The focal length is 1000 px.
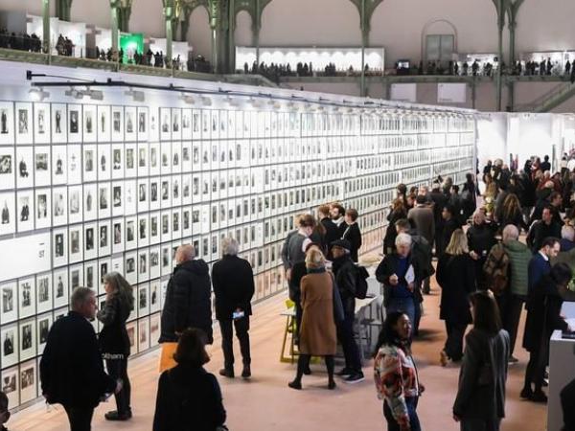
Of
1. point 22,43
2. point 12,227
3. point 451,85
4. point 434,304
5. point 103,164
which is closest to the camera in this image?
point 12,227

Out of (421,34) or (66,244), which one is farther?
(421,34)

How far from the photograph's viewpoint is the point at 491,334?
7.40 m

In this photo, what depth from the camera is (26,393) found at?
32.6ft

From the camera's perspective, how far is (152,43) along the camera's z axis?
4991cm

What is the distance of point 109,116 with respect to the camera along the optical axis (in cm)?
1138

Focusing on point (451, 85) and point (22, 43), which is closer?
point (22, 43)

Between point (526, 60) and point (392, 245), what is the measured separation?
137ft

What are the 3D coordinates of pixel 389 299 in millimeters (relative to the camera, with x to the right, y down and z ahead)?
(1204, 989, 11781)

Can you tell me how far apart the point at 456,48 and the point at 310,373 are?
46322 mm

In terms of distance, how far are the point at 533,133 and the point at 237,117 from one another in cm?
2981

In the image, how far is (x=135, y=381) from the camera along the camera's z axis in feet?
37.7

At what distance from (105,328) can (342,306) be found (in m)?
2.82

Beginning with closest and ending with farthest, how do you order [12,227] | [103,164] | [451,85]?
1. [12,227]
2. [103,164]
3. [451,85]

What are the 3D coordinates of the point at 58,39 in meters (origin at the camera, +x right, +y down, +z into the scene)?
(-8.90, -6.85, 38.91)

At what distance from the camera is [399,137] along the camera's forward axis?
2575cm

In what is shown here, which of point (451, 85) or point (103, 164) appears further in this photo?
point (451, 85)

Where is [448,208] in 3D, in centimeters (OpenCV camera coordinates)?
(257, -11, 1597)

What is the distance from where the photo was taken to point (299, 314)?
11000 mm

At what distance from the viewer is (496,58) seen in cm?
5488

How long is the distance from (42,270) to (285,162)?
305 inches

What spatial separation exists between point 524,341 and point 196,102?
5648mm

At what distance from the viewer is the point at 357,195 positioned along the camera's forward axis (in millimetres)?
22078
